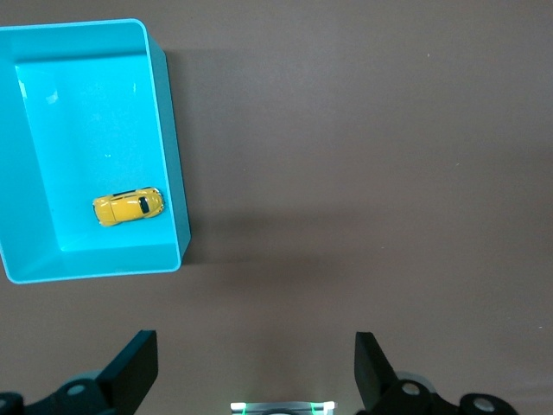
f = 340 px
Measure the straight-line distance from the spot at pixel (182,322) to the bin at (174,156). Use millimeters. Digits only.
Answer: 301
Does the spot at pixel (378,374) appear closer to the camera than the bin at (174,156) in this picture? Yes or no?
Answer: Yes
Measure the spot at pixel (200,108) to the spot at pixel (70,63), straight line. Use millimeters. Digits only.
Answer: 199
The spot at pixel (70,63) is how far from the camera (millimeters)? Digits only.
Answer: 492
What is the distance between the spot at pixel (336,258) and the spot at pixel (378,265), measured point to point (millimeters)? Digits only.
Answer: 75
What's the depth to the spot at pixel (182,322) (millimeters)? Digits only.
Answer: 599
Which is at less depth: the spot at pixel (274,322) or the spot at pixel (200,108)?
Answer: spot at pixel (200,108)
